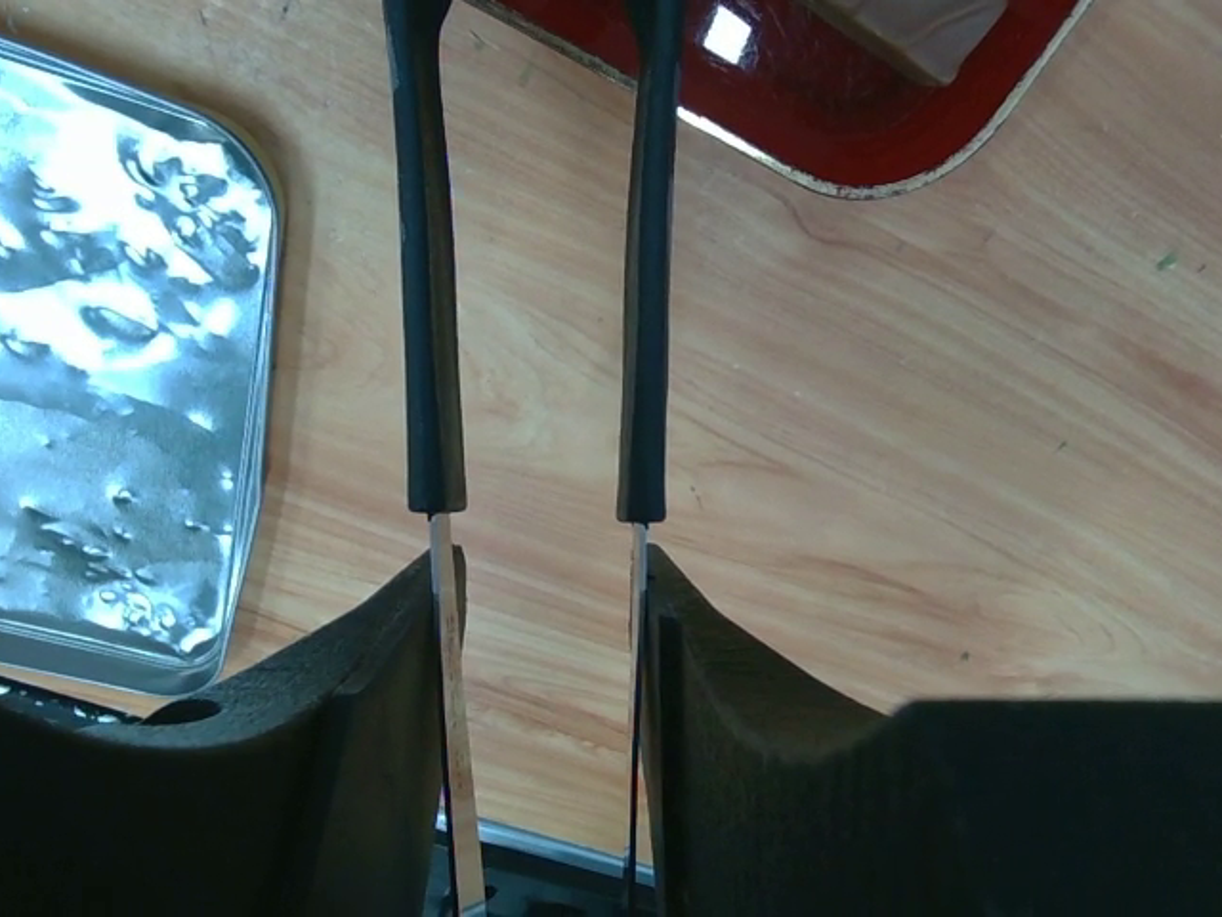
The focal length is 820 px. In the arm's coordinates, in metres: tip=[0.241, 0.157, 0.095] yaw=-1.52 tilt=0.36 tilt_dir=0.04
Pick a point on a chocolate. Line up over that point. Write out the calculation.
Chocolate: at (909, 39)
Spot straight below the gripper: (556, 381)
Gap right in the image: about 0.070 m
Gap up in the image: about 0.083 m
Image right, in the arm's axes = (cos(yaw), sin(yaw)) = (cos(-1.52), sin(-1.52)) = (0.051, -0.999)
Image up, in the arm's axes = (-sin(yaw), cos(yaw)) = (0.999, 0.051)
Move = gap right * image right + gap up * image up = 0.070 * (0.051, -0.999) + 0.083 * (0.999, 0.051) = (0.086, -0.066) m
Goal = tip + move = (0.241, 0.157) + (0.086, -0.066) = (0.327, 0.091) m
Length of the move = sqrt(0.086^2 + (-0.066)^2) = 0.108 m
Lined up before moving (within 0.02 m)? 0.108 >= 0.02, so no
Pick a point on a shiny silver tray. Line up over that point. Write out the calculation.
Shiny silver tray: at (27, 214)
Spot straight below the gripper: (556, 381)
Gap right in the image: about -0.125 m
Gap up in the image: about 0.044 m
Image right, in the arm's axes = (cos(yaw), sin(yaw)) = (cos(-1.52), sin(-1.52)) = (0.051, -0.999)
Image up, in the arm's axes = (-sin(yaw), cos(yaw)) = (0.999, 0.051)
Move = gap right * image right + gap up * image up = -0.125 * (0.051, -0.999) + 0.044 * (0.999, 0.051) = (0.038, 0.127) m
Goal = tip + move = (0.241, 0.157) + (0.038, 0.127) = (0.279, 0.284) m
Length of the move = sqrt(0.038^2 + 0.127^2) = 0.133 m
Lined up before moving (within 0.02 m)? 0.133 >= 0.02, so no
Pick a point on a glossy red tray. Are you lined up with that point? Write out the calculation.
Glossy red tray: at (791, 94)
Spot straight below the gripper: (556, 381)
Gap right in the image: about 0.053 m
Gap up in the image: about 0.071 m
Image right, in the arm's axes = (cos(yaw), sin(yaw)) = (cos(-1.52), sin(-1.52)) = (0.051, -0.999)
Image up, in the arm's axes = (-sin(yaw), cos(yaw)) = (0.999, 0.051)
Move = gap right * image right + gap up * image up = 0.053 * (0.051, -0.999) + 0.071 * (0.999, 0.051) = (0.074, -0.049) m
Goal = tip + move = (0.241, 0.157) + (0.074, -0.049) = (0.315, 0.108) m
Length of the move = sqrt(0.074^2 + (-0.049)^2) = 0.089 m
Lined up (within 0.02 m)? 0.089 >= 0.02, so no
